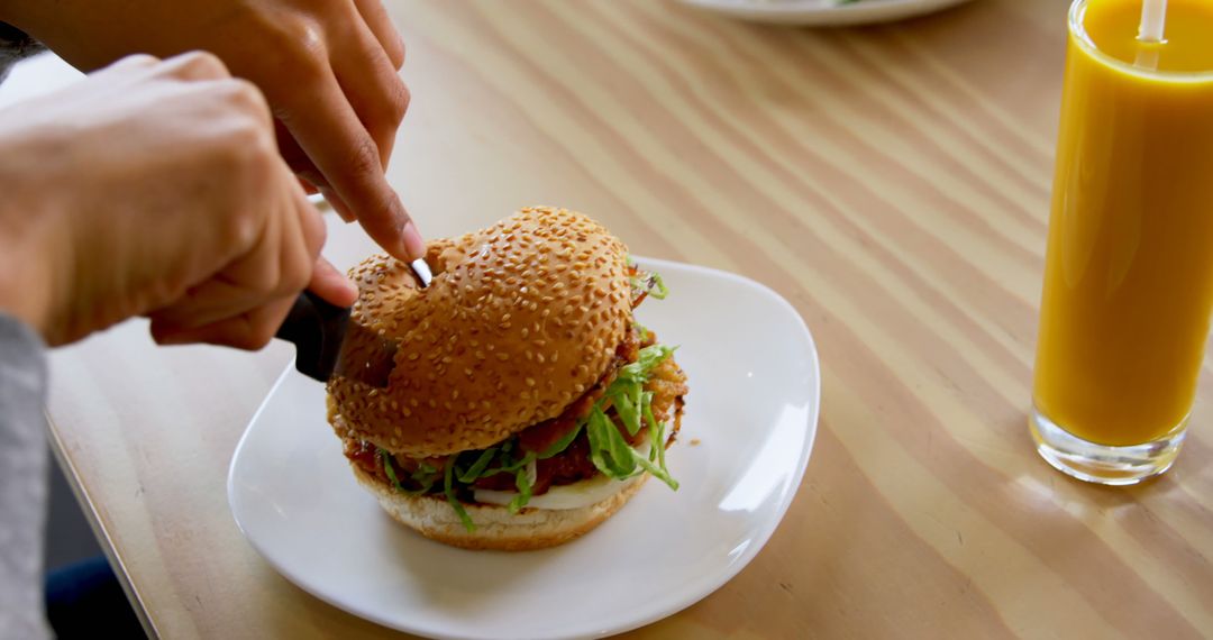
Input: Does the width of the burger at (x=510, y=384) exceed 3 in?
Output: yes
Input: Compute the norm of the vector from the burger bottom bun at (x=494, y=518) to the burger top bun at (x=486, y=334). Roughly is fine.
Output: approx. 2 in
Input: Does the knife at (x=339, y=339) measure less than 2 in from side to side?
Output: yes
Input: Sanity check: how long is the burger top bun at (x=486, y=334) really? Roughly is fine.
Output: approx. 4 in
